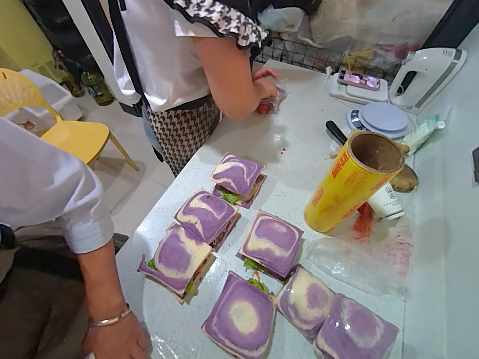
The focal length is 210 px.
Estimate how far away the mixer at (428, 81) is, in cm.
69.6
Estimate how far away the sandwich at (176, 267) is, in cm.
46.1
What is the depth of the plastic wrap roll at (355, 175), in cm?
43.8
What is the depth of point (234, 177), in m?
0.54
